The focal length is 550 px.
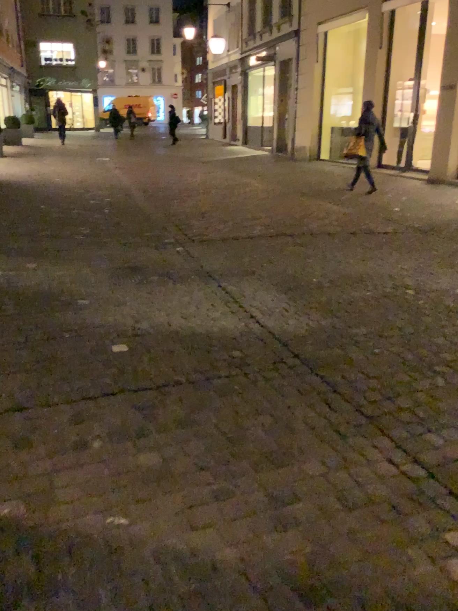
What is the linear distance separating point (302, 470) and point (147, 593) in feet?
2.62

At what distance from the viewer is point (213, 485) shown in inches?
79.9

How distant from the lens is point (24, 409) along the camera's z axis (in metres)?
2.52

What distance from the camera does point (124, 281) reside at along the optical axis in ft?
14.6

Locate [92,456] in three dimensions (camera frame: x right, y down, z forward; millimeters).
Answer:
(-539, 599, 2182)

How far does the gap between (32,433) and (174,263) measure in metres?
2.78

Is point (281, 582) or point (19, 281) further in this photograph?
point (19, 281)

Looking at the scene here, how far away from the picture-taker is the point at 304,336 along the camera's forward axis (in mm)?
3422

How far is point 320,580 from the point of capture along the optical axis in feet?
5.33

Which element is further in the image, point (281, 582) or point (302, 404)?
point (302, 404)

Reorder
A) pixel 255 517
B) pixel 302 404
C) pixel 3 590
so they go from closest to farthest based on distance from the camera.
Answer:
pixel 3 590 → pixel 255 517 → pixel 302 404

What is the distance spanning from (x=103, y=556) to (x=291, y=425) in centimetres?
104

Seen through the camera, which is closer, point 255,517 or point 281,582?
point 281,582

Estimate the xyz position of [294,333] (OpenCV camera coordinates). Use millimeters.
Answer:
(407, 177, 3458)

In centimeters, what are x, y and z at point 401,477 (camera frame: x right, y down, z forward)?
(66, 66, 211)

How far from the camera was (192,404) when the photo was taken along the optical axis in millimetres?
2623

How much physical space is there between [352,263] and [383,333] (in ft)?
5.24

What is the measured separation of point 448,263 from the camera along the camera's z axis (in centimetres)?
488

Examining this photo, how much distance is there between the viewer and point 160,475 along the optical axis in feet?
6.83

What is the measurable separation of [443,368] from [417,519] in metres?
1.29

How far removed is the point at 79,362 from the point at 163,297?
1.20 meters

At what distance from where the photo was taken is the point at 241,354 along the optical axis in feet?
10.4

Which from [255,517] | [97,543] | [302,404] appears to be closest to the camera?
[97,543]
